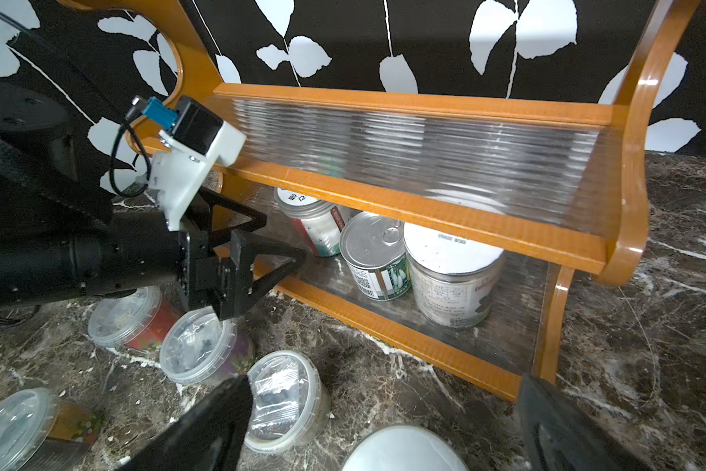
With respect to the fingers, the white-lidded jar at x=289, y=418 is located on the left.
With the gripper as reference, the can at x=371, y=239 sits to the left.
In the gripper's frame, the white-lidded jar at x=289, y=418 sits relative to its pointing line, up or down, at 5.3 in down.
